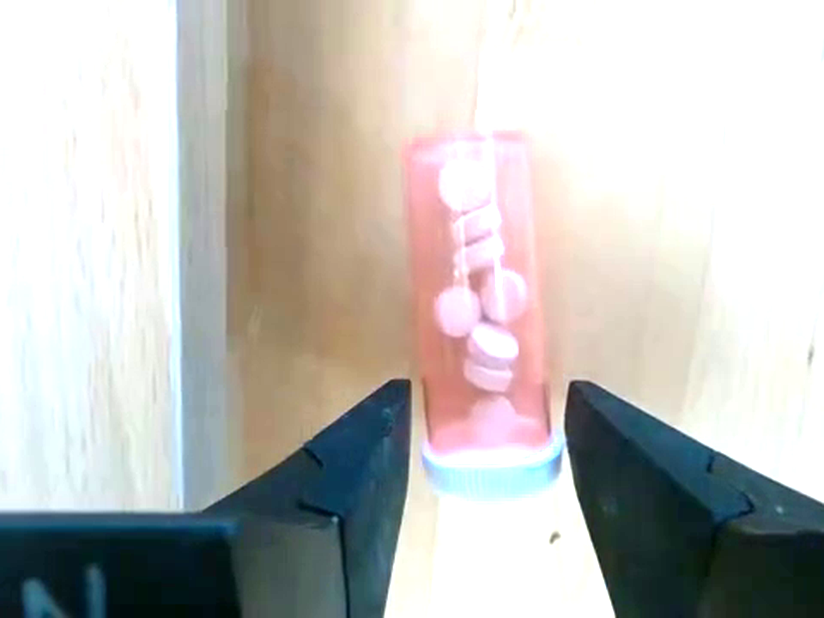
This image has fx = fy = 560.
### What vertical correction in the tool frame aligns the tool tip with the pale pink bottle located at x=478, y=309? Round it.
Approximately 2 centimeters up.

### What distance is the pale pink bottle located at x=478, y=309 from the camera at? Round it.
Close to 11 centimeters.

